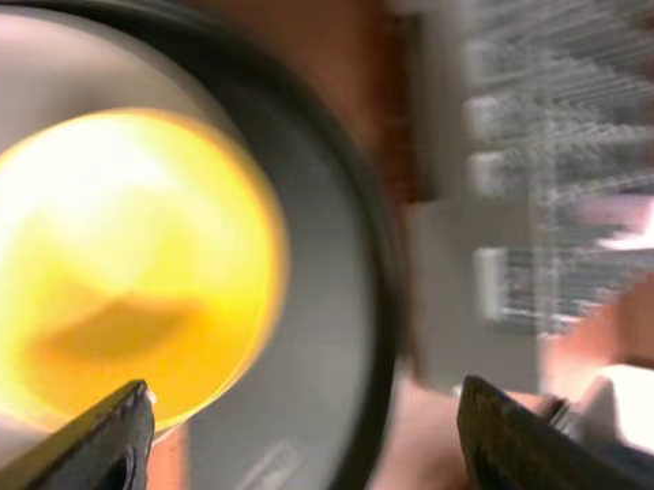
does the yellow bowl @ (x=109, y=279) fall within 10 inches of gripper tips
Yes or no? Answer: yes
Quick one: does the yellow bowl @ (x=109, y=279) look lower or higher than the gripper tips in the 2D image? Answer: higher
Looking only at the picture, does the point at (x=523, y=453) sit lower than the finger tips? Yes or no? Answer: yes
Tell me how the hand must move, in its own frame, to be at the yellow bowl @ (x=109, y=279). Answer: 3.6 inches left, 1.2 inches down, 4.1 inches forward
